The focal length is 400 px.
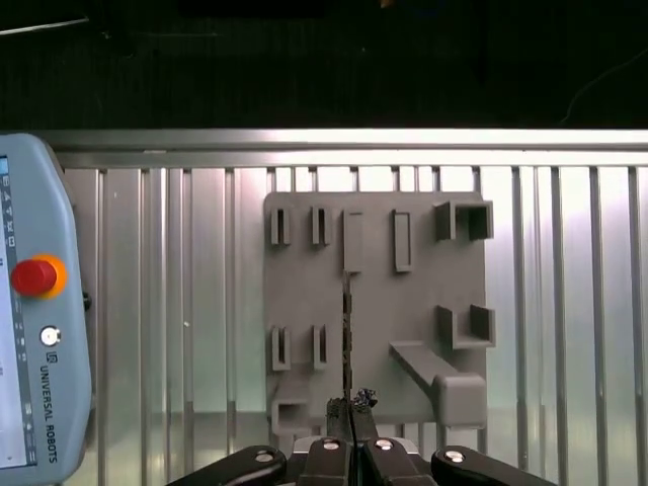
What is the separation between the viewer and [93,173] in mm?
373

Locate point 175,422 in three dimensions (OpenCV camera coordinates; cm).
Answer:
(-13.8, 16.3, 37.3)

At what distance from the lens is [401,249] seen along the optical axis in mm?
367

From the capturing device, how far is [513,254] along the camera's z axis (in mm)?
387

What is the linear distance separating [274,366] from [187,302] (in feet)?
0.34

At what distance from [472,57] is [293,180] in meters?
1.07

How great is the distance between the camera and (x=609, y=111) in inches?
47.95

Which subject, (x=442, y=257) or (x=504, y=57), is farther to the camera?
(x=504, y=57)

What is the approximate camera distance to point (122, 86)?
1.15m

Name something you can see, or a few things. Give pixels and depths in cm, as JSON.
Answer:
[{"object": "red button", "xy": [35, 274], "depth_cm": 31.0}, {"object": "slatted aluminium table", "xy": [568, 304], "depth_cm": 38.8}, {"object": "grey fixture plate", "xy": [406, 304], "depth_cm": 37.5}]

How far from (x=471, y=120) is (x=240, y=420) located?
1108mm

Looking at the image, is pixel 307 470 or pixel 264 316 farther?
pixel 264 316

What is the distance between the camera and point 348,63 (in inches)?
46.28

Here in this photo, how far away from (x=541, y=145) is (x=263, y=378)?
1.157 ft

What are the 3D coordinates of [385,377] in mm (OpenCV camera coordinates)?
(58, 120, 374)

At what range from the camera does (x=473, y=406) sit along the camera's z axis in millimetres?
237

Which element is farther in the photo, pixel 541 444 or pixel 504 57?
pixel 504 57

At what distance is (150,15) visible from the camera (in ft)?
3.80
